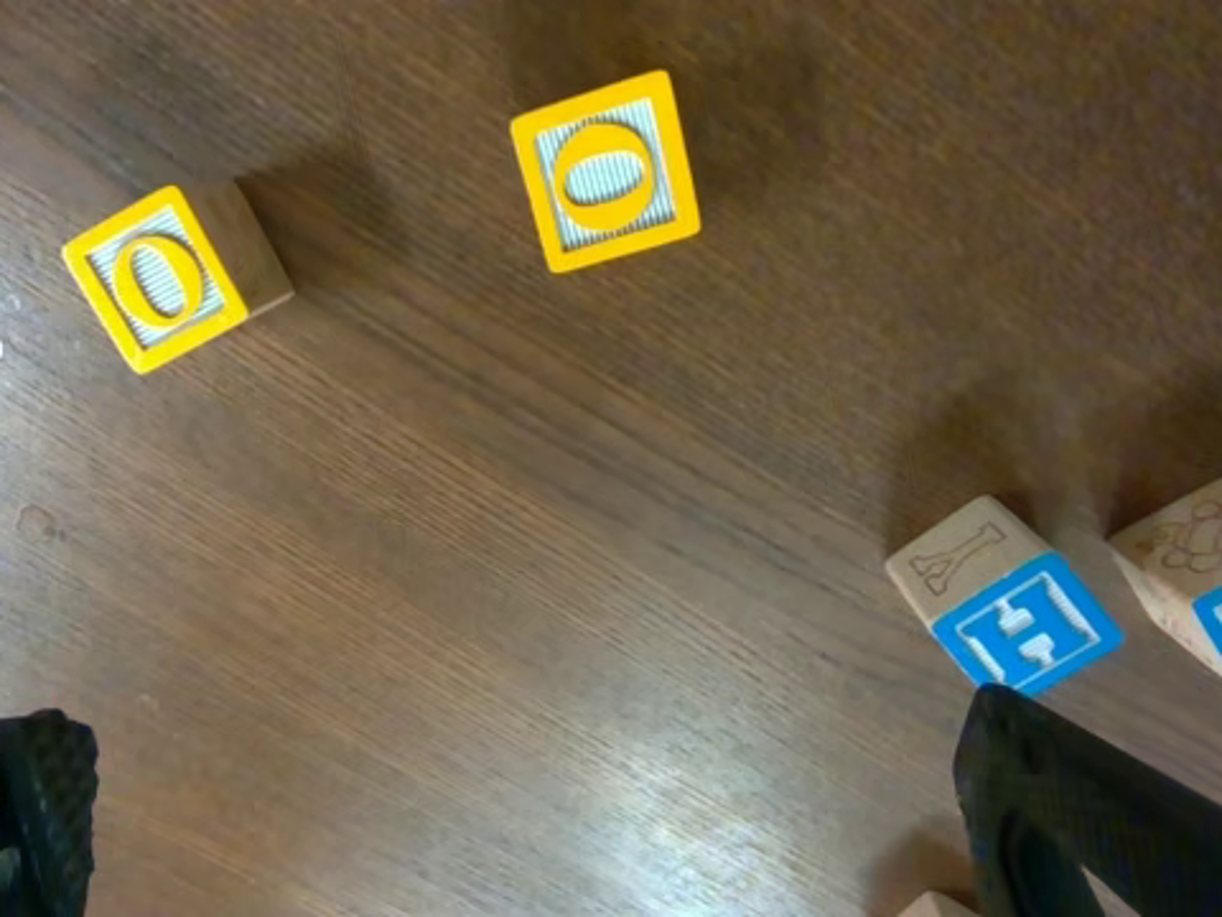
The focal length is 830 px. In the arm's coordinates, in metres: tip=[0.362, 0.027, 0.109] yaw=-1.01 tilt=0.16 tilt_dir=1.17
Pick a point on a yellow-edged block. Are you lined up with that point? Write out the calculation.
Yellow-edged block: pixel (174, 266)
Spot straight below the gripper: (541, 444)
Gap right in the picture ≈ -0.074 m
Gap up in the picture ≈ 0.045 m
Picture right, in the arm's axes = (cos(yaw), sin(yaw)) = (cos(-1.01), sin(-1.01)) = (0.532, -0.847)
Picture up, in the arm's axes = (-sin(yaw), cos(yaw)) = (0.847, 0.532)
Move = gap right × picture right + gap up × picture up = -0.074 × (0.532, -0.847) + 0.045 × (0.847, 0.532) = (-0.001, 0.087) m
New position = tip + move = (0.362, 0.027) + (-0.001, 0.087) = (0.361, 0.114) m
Distance to move = √((-0.001)² + 0.087²) = 0.087 m
Lined up (within 0.02 m)? 0.087 ≥ 0.02, so no
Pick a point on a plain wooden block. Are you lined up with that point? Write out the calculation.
Plain wooden block: pixel (1215, 559)
Spot straight below the gripper: (541, 444)
Gap right in the picture ≈ 0.147 m
Gap up in the picture ≈ -0.013 m
Picture right, in the arm's axes = (cos(yaw), sin(yaw)) = (cos(-1.01), sin(-1.01)) = (0.532, -0.847)
Picture up, in the arm's axes = (-sin(yaw), cos(yaw)) = (0.847, 0.532)
Move = gap right × picture right + gap up × picture up = 0.147 × (0.532, -0.847) + (-0.013) × (0.847, 0.532) = (0.067, -0.131) m
New position = tip + move = (0.362, 0.027) + (0.067, -0.131) = (0.429, -0.104) m
Distance to move = √(0.067² + (-0.131)²) = 0.147 m
Lined up (within 0.02 m)? 0.147 ≥ 0.02, so no
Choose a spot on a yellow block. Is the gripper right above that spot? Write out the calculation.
Yellow block: pixel (596, 141)
Spot straight below the gripper: (541, 444)
Gap right in the picture ≈ 0.010 m
Gap up in the picture ≈ 0.069 m
Picture right, in the arm's axes = (cos(yaw), sin(yaw)) = (cos(-1.01), sin(-1.01)) = (0.532, -0.847)
Picture up, in the arm's axes = (-sin(yaw), cos(yaw)) = (0.847, 0.532)
Move = gap right × picture right + gap up × picture up = 0.010 × (0.532, -0.847) + 0.069 × (0.847, 0.532) = (0.064, 0.028) m
New position = tip + move = (0.362, 0.027) + (0.064, 0.028) = (0.426, 0.055) m
Distance to move = √(0.064² + 0.028²) = 0.070 m
Lined up (within 0.02 m)? 0.070 ≥ 0.02, so no
